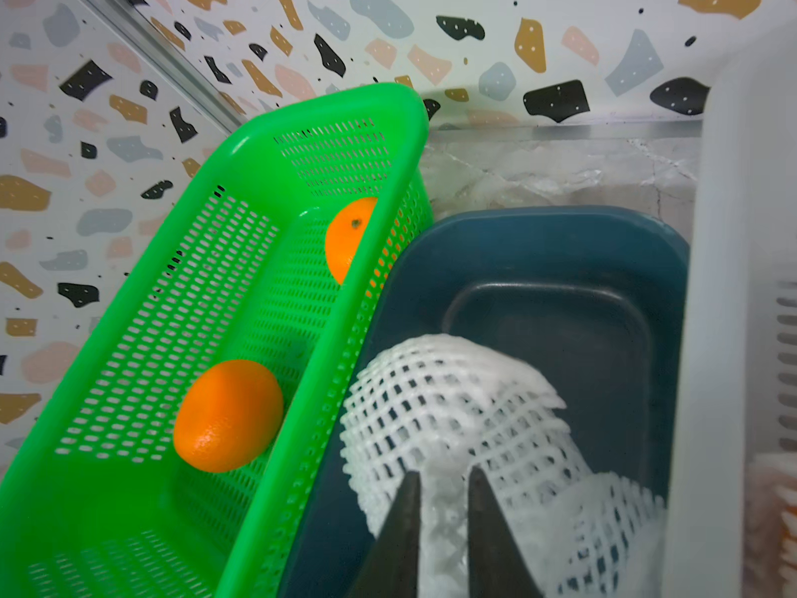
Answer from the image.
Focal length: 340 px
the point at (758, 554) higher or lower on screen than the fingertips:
Lower
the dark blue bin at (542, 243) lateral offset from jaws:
Right 0.057 meters
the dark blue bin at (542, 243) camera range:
0.198 meters
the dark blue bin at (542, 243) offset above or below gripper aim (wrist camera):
Up 0.026 meters
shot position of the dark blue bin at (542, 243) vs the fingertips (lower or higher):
Higher
